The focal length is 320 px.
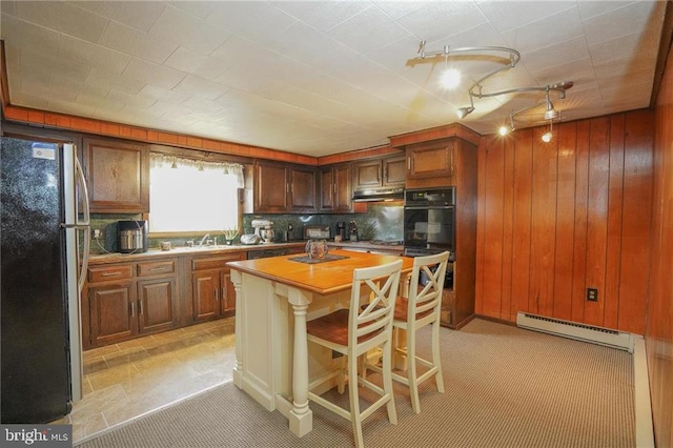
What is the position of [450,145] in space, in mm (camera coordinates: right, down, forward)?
(1251, -859, 3467)

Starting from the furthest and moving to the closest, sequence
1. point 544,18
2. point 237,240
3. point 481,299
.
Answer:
point 237,240
point 481,299
point 544,18

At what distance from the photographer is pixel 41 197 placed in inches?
73.9

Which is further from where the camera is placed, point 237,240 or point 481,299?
point 237,240

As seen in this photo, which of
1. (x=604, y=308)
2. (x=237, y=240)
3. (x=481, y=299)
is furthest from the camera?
(x=237, y=240)

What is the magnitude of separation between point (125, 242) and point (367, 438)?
3053mm

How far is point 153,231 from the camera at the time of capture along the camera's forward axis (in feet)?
12.7

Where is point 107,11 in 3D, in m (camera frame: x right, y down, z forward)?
(-1.08, -1.01, 1.50)

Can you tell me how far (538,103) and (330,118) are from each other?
1807mm

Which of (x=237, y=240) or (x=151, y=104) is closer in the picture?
(x=151, y=104)

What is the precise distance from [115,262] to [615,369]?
461cm

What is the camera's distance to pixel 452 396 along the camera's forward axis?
2236 millimetres

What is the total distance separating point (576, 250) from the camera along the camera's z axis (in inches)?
128

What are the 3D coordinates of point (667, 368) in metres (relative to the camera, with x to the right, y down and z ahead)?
(1.61, 0.70, 1.54)

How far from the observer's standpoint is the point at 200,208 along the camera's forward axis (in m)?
4.26

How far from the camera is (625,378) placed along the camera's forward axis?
2.48 meters

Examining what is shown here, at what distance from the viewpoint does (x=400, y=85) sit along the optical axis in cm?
234

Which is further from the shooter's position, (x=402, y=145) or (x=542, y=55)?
(x=402, y=145)

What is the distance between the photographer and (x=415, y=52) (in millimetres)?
1862

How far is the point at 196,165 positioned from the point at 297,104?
204cm

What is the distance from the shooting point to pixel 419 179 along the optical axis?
379cm

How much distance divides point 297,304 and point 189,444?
3.30 feet

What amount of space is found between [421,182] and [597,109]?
5.65 feet
